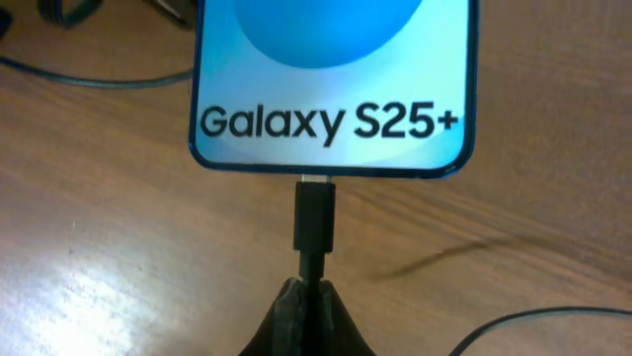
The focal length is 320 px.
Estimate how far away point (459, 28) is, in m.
0.071
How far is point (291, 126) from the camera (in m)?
0.077
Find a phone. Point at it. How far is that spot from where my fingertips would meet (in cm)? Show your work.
Where the fingertips would meet: pixel (312, 294), depth ≈ 9.5 cm
Phone: pixel (334, 79), depth ≈ 7.5 cm
Forward = object depth − fingertip depth = 7.5 − 9.5 = -2.0 cm
Right of the fingertips ≈ 0.5 cm
Down from the fingertips ≈ -5.8 cm
Straight-line distance = √(forward² + right² + down²) = √((-2.0)² + 0.5² + (-5.8)²) = 6.2 cm
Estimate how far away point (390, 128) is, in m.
0.073
